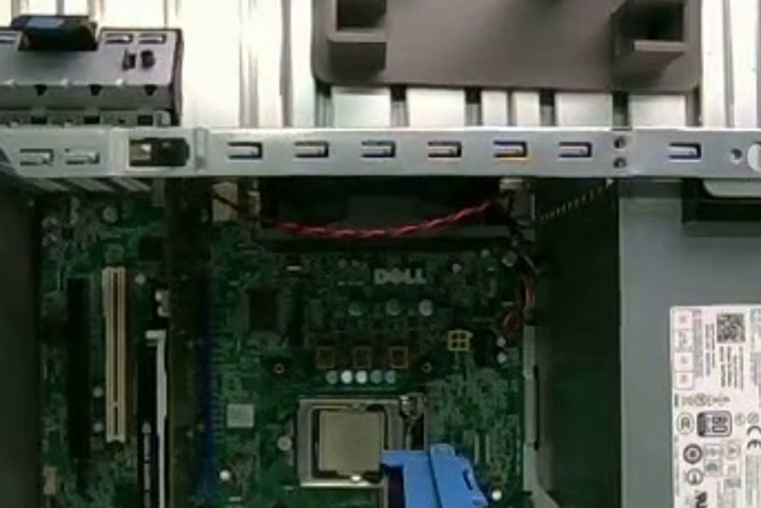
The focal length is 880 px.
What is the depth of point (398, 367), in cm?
43.9
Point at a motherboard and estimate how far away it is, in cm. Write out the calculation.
Position in the image: (238, 358)
Endpoints: (44, 441), (523, 437)
Size in the image = sqrt((523 - 44)^2 + (441 - 437)^2) = 479 px
True size ≈ 24.1 cm
Depth = focal length * true size / size in the image = 880 * 24.1 / 479 = 44.3 cm
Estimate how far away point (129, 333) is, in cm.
43.3
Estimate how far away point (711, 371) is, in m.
0.311
